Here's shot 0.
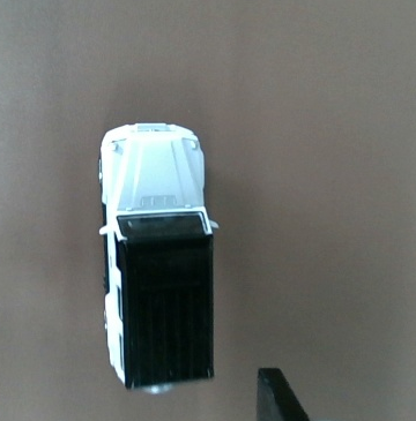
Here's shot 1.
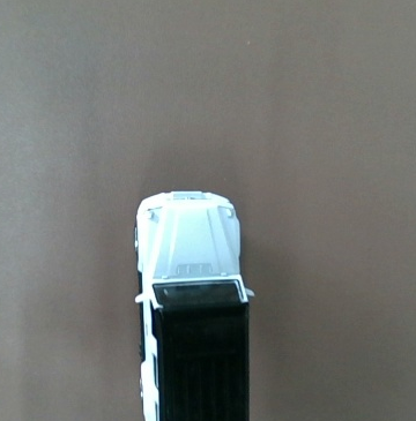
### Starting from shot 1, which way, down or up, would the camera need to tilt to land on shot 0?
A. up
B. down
B.

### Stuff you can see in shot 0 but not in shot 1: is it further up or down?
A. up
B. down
B.

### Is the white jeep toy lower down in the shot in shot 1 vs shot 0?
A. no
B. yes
B.

